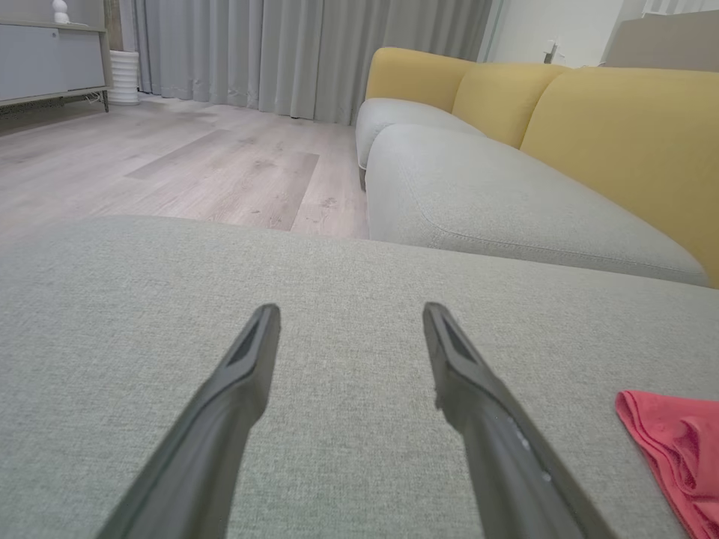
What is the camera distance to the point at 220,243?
350mm

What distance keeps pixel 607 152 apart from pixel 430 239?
0.77 m

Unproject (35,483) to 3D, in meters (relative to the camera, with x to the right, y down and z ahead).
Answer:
(-0.133, 0.088, 0.137)

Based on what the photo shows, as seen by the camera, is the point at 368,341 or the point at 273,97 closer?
the point at 368,341

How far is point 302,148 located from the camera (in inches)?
93.12

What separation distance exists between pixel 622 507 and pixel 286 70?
3.69 m

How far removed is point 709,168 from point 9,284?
1.09 metres

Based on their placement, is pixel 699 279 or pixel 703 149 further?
pixel 703 149

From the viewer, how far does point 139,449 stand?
15.6cm

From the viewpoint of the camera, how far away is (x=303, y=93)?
3.34 metres

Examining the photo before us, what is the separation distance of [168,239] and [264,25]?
3.47 m

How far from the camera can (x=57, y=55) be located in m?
1.87

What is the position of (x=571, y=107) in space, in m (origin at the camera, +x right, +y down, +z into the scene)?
(0.708, -0.542, 1.251)

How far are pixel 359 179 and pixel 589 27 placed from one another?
1.27 metres

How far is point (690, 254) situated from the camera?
0.69 m

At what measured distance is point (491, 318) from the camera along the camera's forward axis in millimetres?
287

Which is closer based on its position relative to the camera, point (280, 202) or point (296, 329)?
point (296, 329)

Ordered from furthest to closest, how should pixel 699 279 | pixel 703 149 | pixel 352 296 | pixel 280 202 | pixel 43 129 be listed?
1. pixel 43 129
2. pixel 280 202
3. pixel 703 149
4. pixel 699 279
5. pixel 352 296

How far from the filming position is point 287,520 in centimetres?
14.2

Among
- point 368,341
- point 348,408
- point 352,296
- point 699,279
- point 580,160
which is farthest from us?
point 580,160

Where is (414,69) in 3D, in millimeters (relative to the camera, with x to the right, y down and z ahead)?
(367, -1338, 2513)

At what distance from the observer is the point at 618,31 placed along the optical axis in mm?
1530

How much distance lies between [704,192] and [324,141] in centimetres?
225.9
